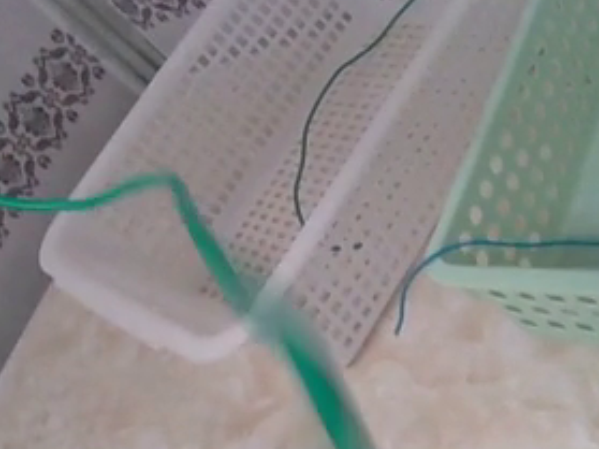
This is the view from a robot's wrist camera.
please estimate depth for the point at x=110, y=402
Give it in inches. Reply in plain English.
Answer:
The z-distance from the camera to the point at x=110, y=402 is 24.5 in.
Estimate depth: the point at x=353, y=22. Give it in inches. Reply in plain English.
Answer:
Along the camera's viewing axis, the point at x=353, y=22 is 26.5 in out.
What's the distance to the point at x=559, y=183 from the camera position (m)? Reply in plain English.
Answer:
Along the camera's viewing axis, the point at x=559, y=183 is 0.436 m out.
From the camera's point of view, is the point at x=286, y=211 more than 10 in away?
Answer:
Yes
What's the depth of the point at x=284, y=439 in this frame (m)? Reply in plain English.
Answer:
The distance from the camera to the point at x=284, y=439 is 0.486 m.
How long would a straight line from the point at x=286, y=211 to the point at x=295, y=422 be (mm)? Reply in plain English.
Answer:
As the crow flies, the point at x=286, y=211 to the point at x=295, y=422 is 169 mm.
